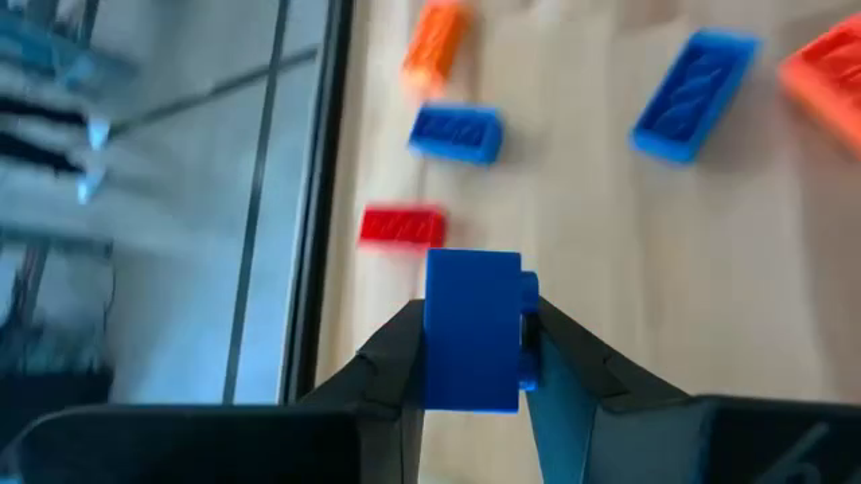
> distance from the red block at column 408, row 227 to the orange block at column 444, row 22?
They're about 164 millimeters apart.
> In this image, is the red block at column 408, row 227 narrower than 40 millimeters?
Yes.
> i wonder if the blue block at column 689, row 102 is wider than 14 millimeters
Yes.
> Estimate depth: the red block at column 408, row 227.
The depth is 315 millimeters.
